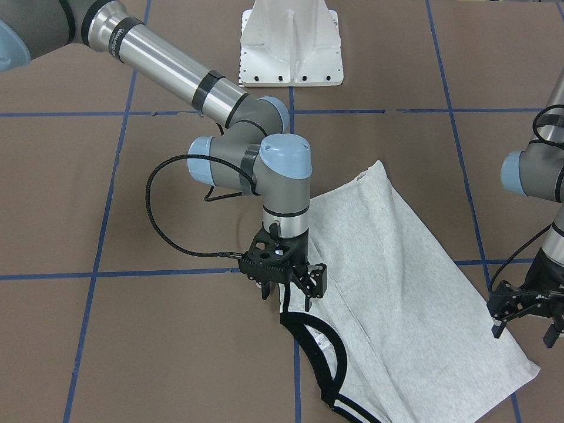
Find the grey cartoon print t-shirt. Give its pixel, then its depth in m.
(411, 345), 0.770 m
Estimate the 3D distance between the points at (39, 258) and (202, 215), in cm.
32.7
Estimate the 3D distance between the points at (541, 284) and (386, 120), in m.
0.55
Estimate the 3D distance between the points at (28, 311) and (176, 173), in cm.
38.9
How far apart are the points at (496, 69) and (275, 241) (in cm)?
82.3
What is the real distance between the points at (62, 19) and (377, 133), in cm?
65.1
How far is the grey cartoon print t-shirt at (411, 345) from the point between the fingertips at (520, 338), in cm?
18.9
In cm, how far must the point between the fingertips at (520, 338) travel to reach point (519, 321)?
12.7
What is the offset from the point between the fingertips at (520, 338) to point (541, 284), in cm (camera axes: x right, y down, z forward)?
-0.8, -10.7, -8.3
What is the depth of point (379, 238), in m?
0.86
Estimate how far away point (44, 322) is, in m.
0.77
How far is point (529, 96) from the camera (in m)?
1.06
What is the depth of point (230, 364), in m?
0.75
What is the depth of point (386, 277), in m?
0.83
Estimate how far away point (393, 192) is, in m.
0.90
